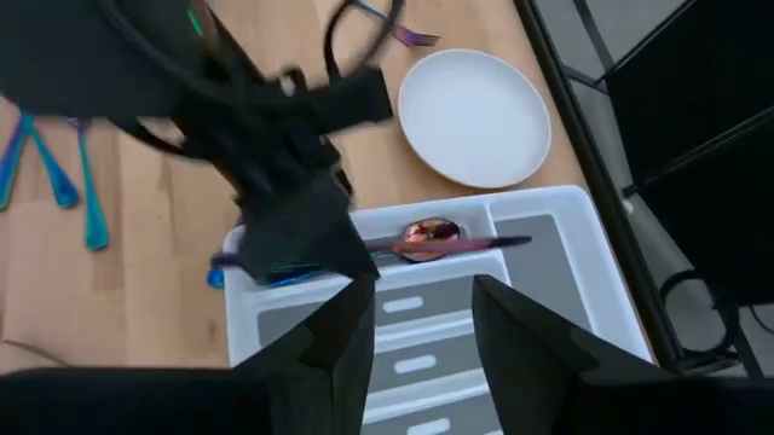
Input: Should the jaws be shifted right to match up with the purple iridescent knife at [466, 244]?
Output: Yes.
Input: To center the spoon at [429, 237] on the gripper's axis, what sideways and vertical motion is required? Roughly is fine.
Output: Right 1 inch, then down 4 inches.
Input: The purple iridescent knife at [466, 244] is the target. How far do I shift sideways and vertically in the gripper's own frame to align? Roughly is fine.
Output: Right 3 inches, then down 5 inches.
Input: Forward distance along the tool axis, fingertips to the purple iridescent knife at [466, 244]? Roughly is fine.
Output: 11 inches.
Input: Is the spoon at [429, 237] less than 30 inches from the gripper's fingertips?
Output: Yes.
